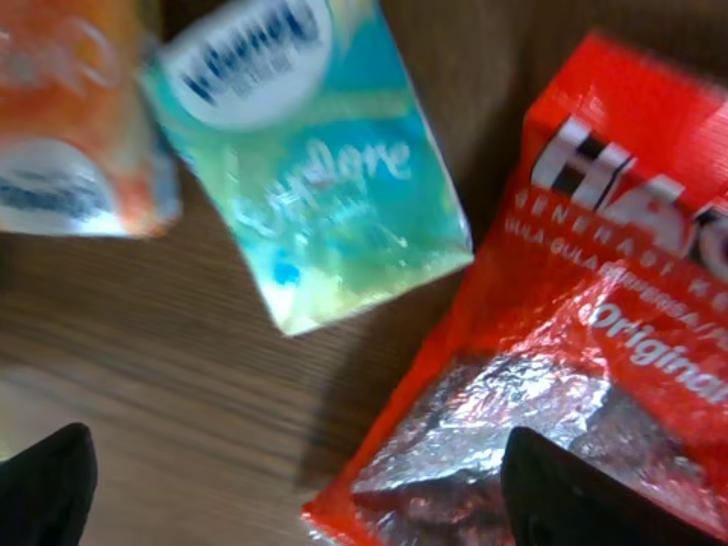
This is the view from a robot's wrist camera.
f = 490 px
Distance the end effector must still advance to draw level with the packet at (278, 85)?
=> 4.3 cm
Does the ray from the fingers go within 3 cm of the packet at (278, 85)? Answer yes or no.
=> no
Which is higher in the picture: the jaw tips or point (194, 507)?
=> the jaw tips
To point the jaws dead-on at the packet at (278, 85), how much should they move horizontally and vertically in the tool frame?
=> 0.4 cm to the left; 6.3 cm up
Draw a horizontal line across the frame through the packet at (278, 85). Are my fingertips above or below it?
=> below
